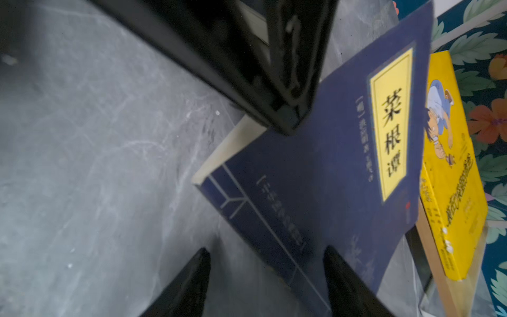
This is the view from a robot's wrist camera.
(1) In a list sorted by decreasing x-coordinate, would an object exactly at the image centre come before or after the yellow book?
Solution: after
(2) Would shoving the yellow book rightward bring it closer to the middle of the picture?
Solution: no
